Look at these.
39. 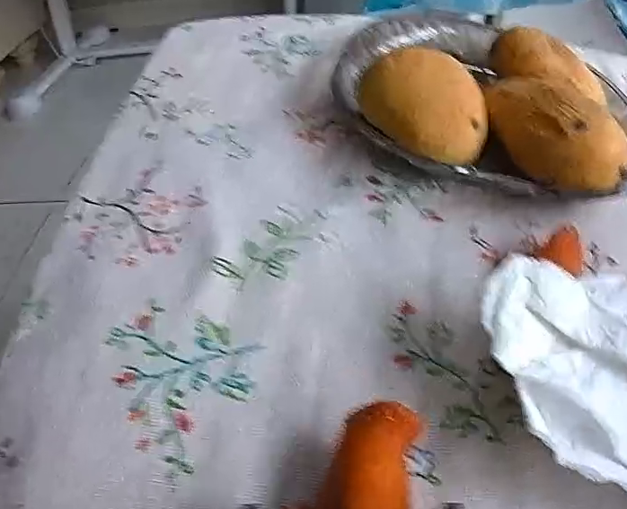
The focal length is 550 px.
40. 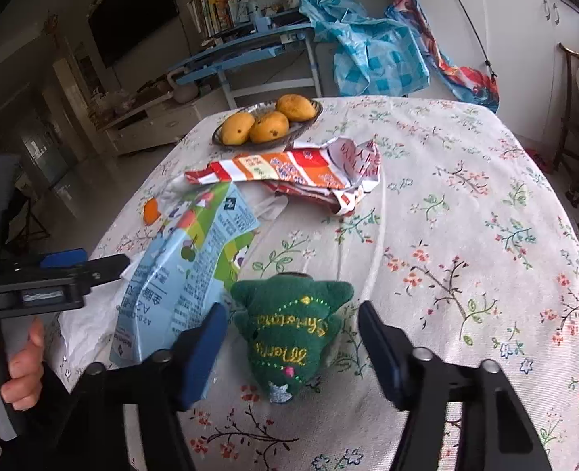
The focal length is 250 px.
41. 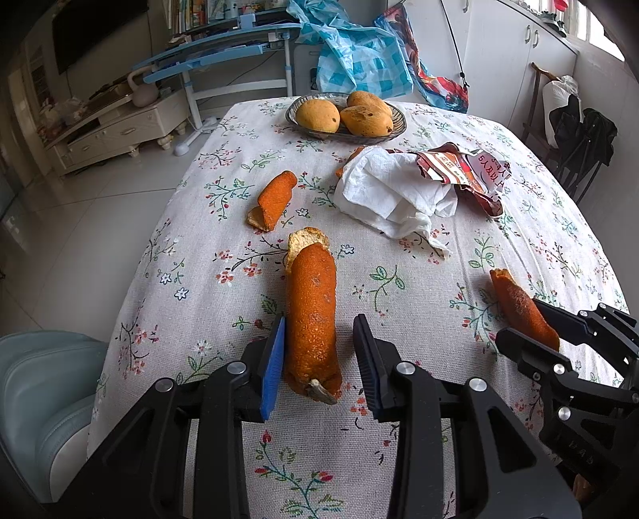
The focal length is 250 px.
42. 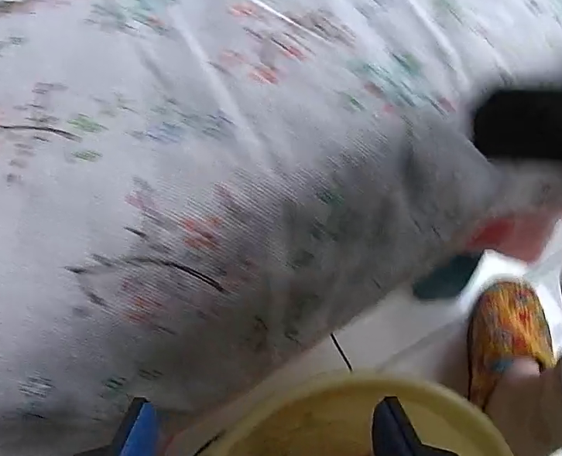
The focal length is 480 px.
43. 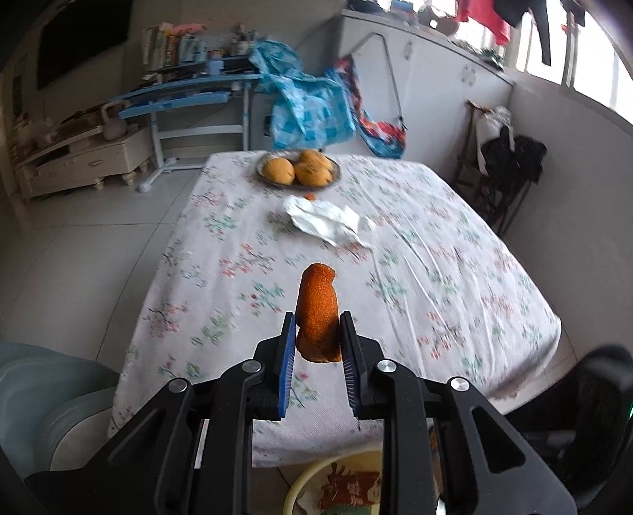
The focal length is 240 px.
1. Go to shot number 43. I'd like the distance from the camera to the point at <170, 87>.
73.3 centimeters
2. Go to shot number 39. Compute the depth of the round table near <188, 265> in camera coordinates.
17.8 centimeters
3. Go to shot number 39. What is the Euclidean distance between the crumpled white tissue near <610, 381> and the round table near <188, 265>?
13.2 centimeters
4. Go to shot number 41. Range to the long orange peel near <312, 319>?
11.1 centimeters
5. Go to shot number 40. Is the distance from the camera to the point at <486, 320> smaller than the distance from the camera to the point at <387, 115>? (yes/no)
yes
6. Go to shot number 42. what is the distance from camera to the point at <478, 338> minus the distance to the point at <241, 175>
36.4 centimeters
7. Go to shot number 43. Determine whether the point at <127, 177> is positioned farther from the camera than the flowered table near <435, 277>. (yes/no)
yes
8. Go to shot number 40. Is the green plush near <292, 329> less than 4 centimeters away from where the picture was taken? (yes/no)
no
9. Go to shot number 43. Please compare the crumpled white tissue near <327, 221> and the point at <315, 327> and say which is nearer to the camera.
the point at <315, 327>
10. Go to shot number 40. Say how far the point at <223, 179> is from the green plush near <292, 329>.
10.2 centimeters
